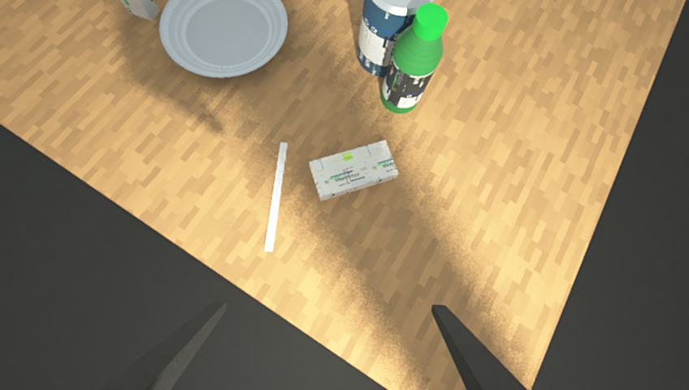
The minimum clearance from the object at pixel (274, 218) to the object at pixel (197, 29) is 99 mm.
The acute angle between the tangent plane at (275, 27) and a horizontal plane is 27°.
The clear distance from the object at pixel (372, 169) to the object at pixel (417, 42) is 51 mm.
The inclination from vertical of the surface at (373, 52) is 0°.
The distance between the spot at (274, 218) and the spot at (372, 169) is 128 mm.
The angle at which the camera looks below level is 75°.
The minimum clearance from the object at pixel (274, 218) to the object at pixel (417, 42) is 137 mm.
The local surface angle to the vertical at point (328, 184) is 90°.
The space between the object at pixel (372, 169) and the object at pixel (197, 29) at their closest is 142 mm.
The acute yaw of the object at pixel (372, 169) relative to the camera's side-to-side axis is 18°.
